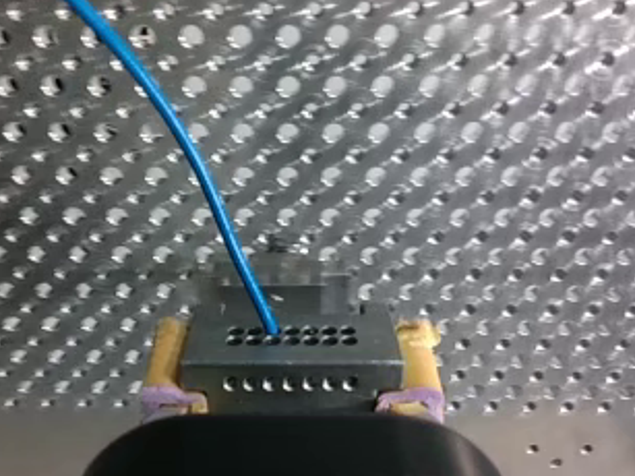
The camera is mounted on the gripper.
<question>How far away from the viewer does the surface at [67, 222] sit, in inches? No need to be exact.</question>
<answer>Roughly 11 inches.</answer>
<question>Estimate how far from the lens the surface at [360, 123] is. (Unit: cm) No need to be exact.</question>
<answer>27 centimetres.</answer>
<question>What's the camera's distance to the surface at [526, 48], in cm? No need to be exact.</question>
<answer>Maybe 26 centimetres.</answer>
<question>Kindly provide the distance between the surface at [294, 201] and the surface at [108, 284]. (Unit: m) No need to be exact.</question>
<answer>~0.10 metres</answer>
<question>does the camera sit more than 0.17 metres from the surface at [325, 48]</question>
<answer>Yes.</answer>
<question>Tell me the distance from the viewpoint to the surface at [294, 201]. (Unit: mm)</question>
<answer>Approximately 287 millimetres.</answer>
